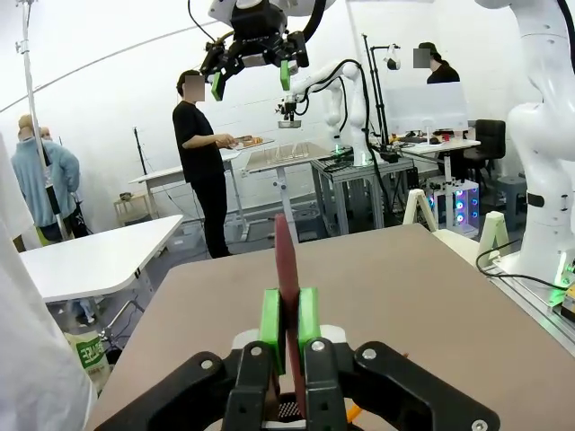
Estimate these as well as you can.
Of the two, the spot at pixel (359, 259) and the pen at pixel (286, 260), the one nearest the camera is the pen at pixel (286, 260).
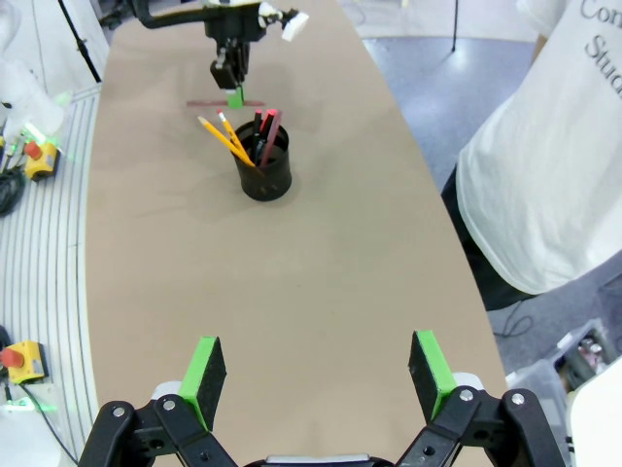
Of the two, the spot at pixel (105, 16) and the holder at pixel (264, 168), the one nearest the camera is the holder at pixel (264, 168).
